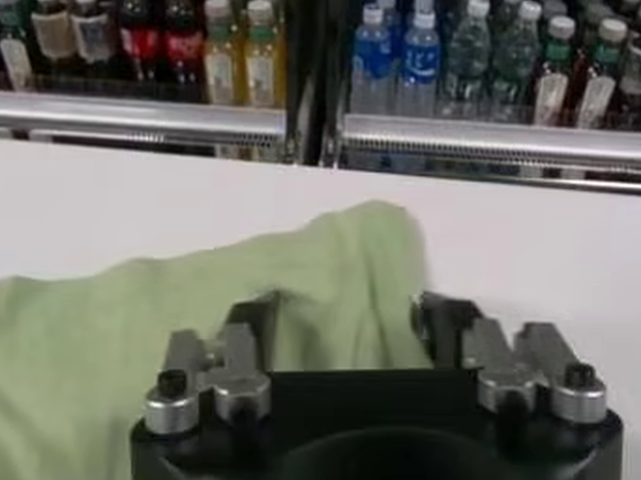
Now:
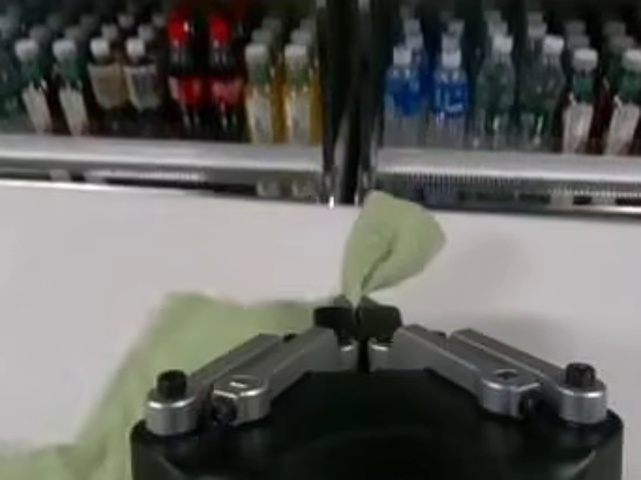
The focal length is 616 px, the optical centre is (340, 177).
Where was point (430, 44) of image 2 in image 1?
[402, 3]
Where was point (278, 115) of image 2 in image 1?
[239, 74]
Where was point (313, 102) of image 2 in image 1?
[277, 61]
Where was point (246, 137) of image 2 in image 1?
[205, 98]
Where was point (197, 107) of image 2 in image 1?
[152, 63]
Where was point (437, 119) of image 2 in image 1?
[407, 84]
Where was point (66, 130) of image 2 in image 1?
[7, 83]
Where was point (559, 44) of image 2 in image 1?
[536, 9]
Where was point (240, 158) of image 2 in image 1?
[198, 119]
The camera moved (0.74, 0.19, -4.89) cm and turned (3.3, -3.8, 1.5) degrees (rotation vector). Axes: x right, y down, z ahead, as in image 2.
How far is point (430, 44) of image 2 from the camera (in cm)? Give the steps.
In image 1: (402, 3)
Lens distortion: small
Without the rotation = (402, 3) rotated by (-3.3, 3.8, -1.5) degrees = (438, 37)
Shift in x = 438 - 430 = 8 px, too small to triangulate
Depth by eye ≈ 112.3 cm
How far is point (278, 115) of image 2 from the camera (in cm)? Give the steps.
In image 1: (239, 74)
Lens distortion: small
Without the rotation = (239, 74) rotated by (-3.3, 3.8, -1.5) degrees = (279, 113)
Shift in y = 113 - 115 = -2 px, too small to triangulate
Depth by eye ≈ 112.9 cm
